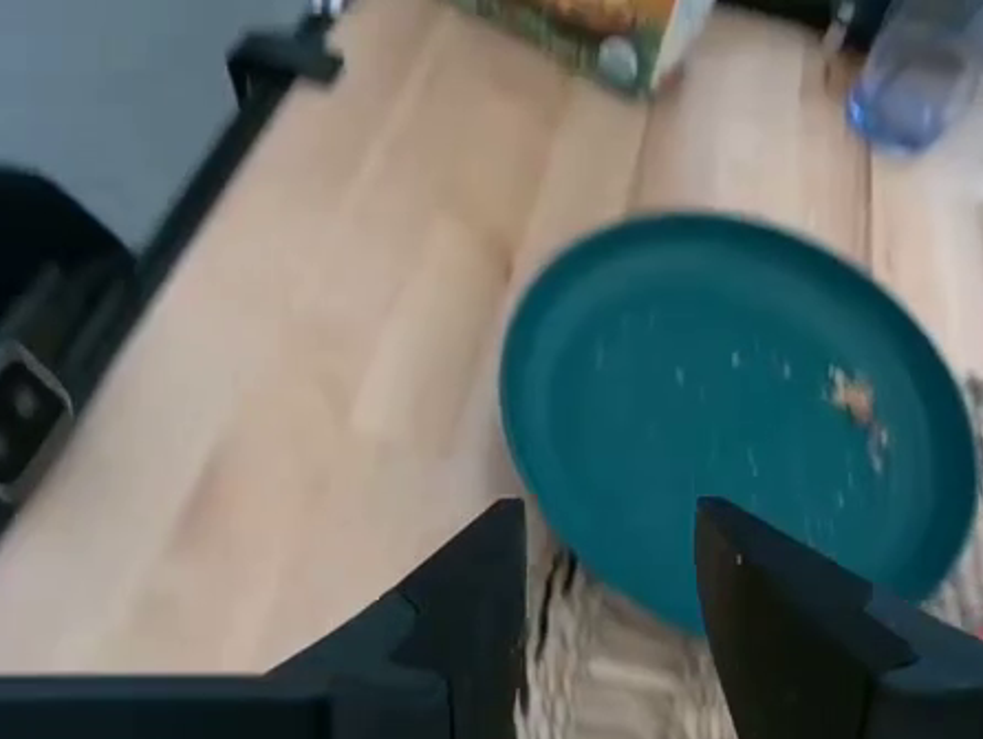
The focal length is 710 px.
From the end effector's own viewpoint, up or down to point at the cup? Answer in a sentence. Answer: Camera frame says up.
In gripper-forward terms, how far away is the cup from the tips? Tell me briefly. Answer: The cup: 0.332 metres.
Which way should the end effector shift to line up with the cup, left or right? Tell me briefly. Answer: Right, no doubt.
